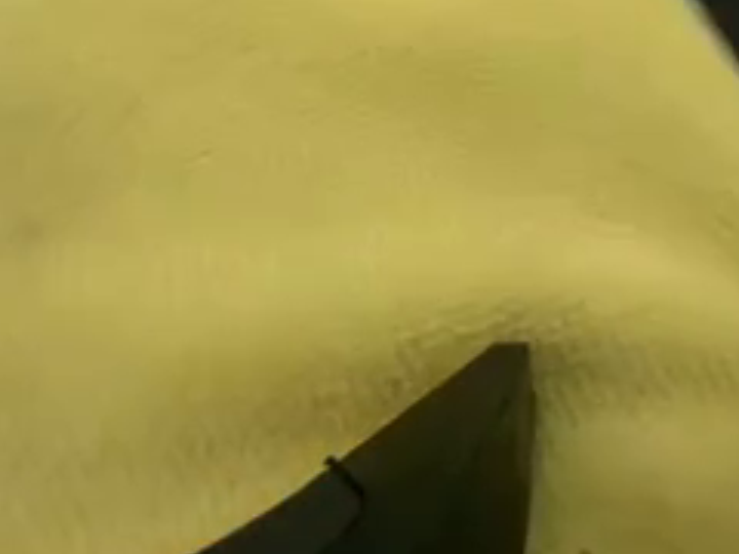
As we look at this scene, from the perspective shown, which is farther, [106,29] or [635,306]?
[106,29]

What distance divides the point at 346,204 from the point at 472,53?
0.026 m

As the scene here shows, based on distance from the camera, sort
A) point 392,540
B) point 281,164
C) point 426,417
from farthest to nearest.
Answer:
point 281,164, point 426,417, point 392,540

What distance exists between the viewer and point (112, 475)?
0.119 meters

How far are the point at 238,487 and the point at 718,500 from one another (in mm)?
52

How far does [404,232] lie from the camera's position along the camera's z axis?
0.122m

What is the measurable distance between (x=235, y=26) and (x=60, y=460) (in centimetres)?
5.8

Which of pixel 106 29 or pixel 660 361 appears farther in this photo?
pixel 106 29

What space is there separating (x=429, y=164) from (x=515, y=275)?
0.020 metres

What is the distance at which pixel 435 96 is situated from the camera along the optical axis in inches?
5.07

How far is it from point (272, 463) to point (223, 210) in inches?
1.28

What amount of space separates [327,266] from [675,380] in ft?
0.140

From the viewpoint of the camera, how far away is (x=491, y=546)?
8.4cm

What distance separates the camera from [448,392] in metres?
0.092

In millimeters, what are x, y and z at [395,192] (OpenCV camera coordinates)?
(4, -10, 126)

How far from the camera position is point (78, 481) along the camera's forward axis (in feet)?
0.393

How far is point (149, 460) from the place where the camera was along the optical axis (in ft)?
0.391

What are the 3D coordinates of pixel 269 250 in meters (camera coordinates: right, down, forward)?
(-0.011, -0.003, 0.125)

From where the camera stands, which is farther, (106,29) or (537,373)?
(106,29)

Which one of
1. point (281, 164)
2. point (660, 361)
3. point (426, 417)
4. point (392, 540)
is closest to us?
point (392, 540)

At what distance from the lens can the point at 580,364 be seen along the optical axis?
0.357ft

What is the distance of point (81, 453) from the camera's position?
0.121m

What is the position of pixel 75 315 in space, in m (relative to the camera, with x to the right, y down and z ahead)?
(-0.033, 0.004, 0.128)
